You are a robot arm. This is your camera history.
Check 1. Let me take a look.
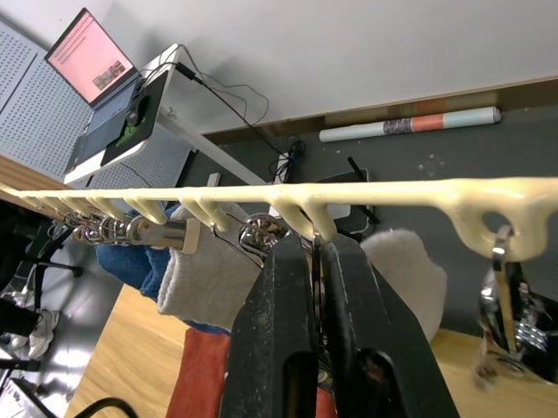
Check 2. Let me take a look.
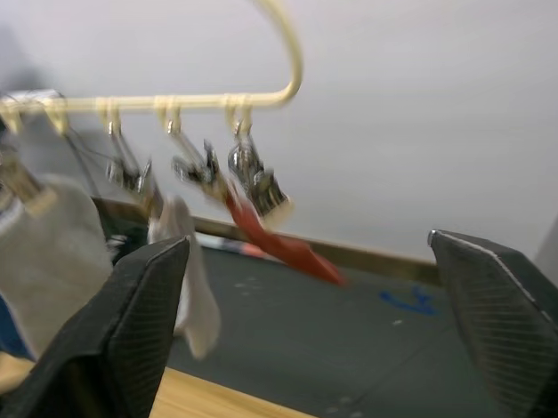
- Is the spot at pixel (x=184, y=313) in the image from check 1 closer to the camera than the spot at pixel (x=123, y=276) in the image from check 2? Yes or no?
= no
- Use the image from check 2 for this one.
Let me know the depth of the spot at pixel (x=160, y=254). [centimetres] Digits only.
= 8.3
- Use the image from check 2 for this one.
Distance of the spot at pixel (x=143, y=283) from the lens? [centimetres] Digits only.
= 7.1
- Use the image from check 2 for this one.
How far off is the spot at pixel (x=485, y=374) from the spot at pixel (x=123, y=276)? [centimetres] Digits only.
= 8.2
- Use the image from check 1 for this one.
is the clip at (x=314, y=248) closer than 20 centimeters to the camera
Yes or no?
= yes
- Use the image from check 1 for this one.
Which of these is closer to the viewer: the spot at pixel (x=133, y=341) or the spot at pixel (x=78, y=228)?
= spot at pixel (x=78, y=228)
